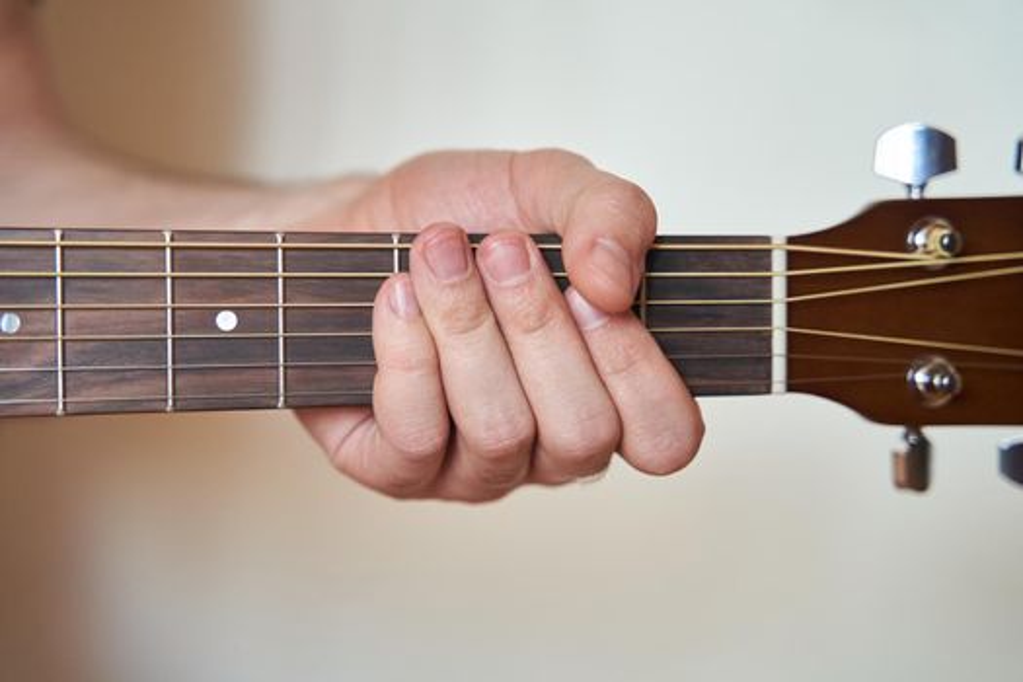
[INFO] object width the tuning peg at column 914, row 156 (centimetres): 2.2
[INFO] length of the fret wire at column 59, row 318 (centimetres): 4.8
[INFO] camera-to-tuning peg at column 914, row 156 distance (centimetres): 44.6
